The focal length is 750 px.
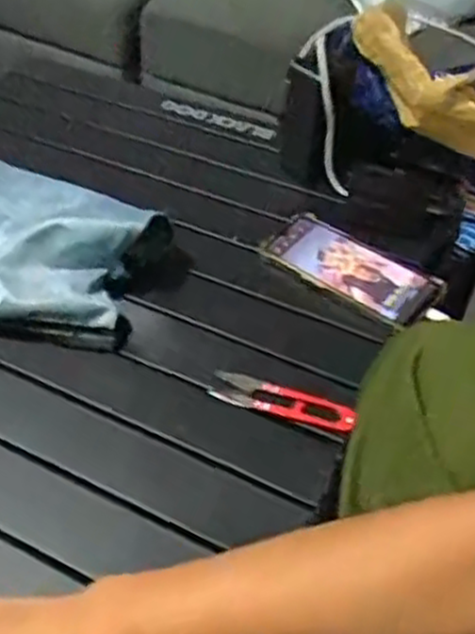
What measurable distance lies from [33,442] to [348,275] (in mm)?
318

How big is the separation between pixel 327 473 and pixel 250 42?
78.8 cm

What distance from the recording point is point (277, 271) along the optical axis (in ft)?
2.358

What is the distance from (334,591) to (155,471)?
0.220 m

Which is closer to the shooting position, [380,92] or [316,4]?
[380,92]

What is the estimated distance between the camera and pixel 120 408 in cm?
60.4

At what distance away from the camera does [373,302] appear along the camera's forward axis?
687 millimetres

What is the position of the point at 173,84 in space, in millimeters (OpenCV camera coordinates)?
(-114, -417, 1309)

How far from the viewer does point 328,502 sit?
1.851ft

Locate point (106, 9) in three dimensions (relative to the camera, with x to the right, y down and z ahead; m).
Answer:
(-0.263, -0.613, 1.437)

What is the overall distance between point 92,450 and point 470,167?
49.9cm

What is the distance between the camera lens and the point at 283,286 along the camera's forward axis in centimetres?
72.1

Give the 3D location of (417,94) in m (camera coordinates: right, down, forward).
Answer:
(0.177, -0.218, 0.724)

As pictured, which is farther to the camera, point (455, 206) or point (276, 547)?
point (455, 206)

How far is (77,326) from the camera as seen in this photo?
63.9 cm

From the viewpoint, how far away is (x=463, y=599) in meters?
0.355

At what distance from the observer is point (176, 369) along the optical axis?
2.096ft

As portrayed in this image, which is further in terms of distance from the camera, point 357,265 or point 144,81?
point 144,81

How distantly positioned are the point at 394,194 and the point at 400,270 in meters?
0.125

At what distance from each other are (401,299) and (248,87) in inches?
26.64

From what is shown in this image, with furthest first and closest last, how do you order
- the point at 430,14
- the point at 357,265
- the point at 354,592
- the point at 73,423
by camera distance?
the point at 430,14 → the point at 357,265 → the point at 73,423 → the point at 354,592

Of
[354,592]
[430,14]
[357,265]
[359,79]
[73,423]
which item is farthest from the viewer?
[430,14]

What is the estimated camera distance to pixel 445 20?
118.0 cm
